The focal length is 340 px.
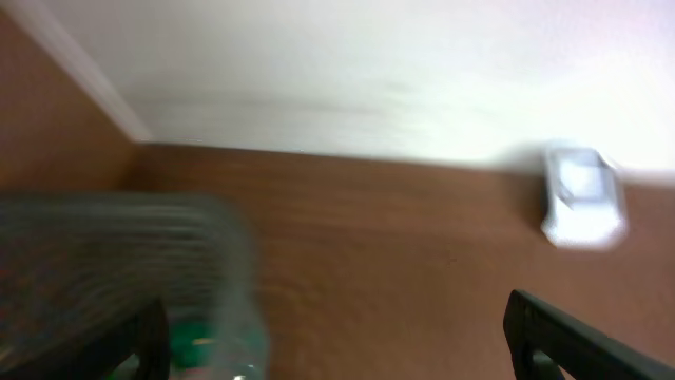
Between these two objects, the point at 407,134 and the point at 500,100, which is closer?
the point at 500,100

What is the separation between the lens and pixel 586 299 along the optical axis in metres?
0.491

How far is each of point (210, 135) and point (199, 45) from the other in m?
0.208

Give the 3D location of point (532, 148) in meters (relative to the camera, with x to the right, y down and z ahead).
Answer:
(0.333, -0.073, 0.584)

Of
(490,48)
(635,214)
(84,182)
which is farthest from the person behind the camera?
(84,182)

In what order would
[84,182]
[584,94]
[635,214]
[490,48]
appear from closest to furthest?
[490,48] < [584,94] < [635,214] < [84,182]

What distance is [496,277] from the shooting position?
51.9cm

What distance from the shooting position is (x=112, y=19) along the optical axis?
49.9 cm

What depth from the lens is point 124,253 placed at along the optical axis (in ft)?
1.172

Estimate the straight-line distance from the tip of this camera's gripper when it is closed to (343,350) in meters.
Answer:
0.425

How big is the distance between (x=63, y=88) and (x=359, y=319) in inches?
24.25

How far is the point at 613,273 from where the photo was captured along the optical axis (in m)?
0.508

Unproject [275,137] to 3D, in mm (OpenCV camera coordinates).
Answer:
(-120, -103, 662)

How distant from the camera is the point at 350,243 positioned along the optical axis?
568mm

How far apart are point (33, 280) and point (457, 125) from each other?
0.599 m

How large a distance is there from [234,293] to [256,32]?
0.383m

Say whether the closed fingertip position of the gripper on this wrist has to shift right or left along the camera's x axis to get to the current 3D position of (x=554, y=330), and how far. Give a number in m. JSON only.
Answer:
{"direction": "right", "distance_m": 0.049}

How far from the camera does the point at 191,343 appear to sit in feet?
1.480

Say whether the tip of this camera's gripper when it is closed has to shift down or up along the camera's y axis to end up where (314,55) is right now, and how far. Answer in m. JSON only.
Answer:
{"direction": "up", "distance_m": 0.231}

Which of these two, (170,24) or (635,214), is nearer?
(170,24)

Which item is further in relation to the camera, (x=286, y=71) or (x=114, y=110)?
(x=114, y=110)

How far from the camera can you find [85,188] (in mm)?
631

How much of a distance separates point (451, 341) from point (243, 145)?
20.22 inches

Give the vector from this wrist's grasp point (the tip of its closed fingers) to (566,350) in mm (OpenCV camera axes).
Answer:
(49, 0, -24)

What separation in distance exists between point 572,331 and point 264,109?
23.19 inches

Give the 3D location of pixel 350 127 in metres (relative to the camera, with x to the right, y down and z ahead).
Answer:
(0.022, -0.113, 0.609)

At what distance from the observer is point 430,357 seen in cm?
46.4
